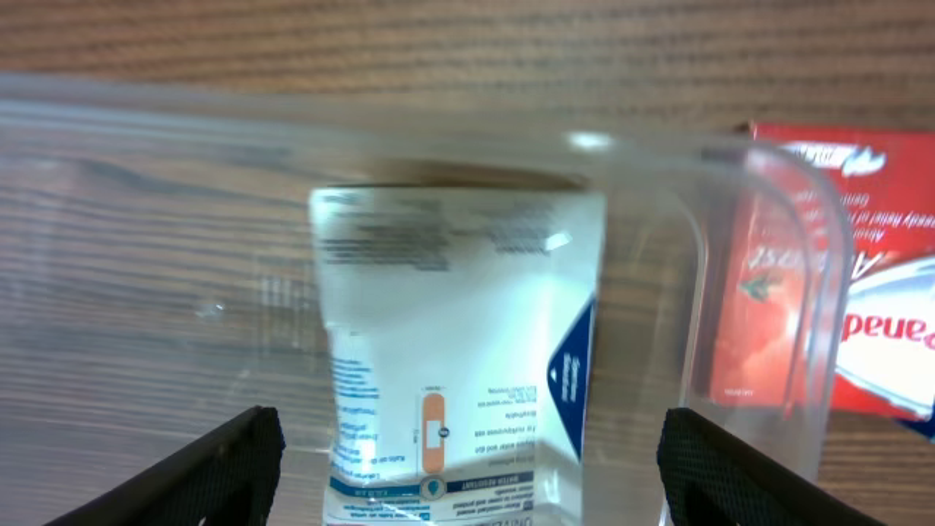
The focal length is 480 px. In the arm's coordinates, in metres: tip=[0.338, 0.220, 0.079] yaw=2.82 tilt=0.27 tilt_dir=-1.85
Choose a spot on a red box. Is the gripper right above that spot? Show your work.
Red box: at (878, 162)
Spot straight below the gripper: (465, 364)
Offset right in the picture ≈ 0.123 m
Offset up in the picture ≈ 0.057 m
Picture right, in the arm's axes = (cos(yaw), sin(yaw)) = (cos(2.82), sin(2.82)) = (-0.949, 0.316)
Picture up, in the arm's axes = (-sin(yaw), cos(yaw)) = (-0.316, -0.949)
Move = offset right * picture right + offset up * picture up = 0.123 * (-0.949, 0.316) + 0.057 * (-0.316, -0.949) = (-0.135, -0.015) m
New position = tip + move = (0.338, 0.220) + (-0.135, -0.015) = (0.203, 0.205) m
Length of the move = sqrt((-0.135)^2 + (-0.015)^2) = 0.136 m
Lined up (within 0.02 m)? 0.136 >= 0.02, so no
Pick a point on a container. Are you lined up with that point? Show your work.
Container: at (161, 326)
Spot straight below the gripper: (465, 364)
Offset right in the picture ≈ -0.120 m
Offset up in the picture ≈ -0.005 m (as if seen from straight overhead; perspective puts the point's pixel above the landing spot)
Picture right, in the arm's axes = (cos(yaw), sin(yaw)) = (cos(2.82), sin(2.82)) = (-0.949, 0.316)
Picture up, in the arm's axes = (-sin(yaw), cos(yaw)) = (-0.316, -0.949)
Move = offset right * picture right + offset up * picture up = -0.120 * (-0.949, 0.316) + (-0.005) * (-0.316, -0.949) = (0.115, -0.033) m
New position = tip + move = (0.338, 0.220) + (0.115, -0.033) = (0.453, 0.187) m
Length of the move = sqrt(0.115^2 + (-0.033)^2) = 0.120 m
Lined up (within 0.02 m)? 0.120 >= 0.02, so no
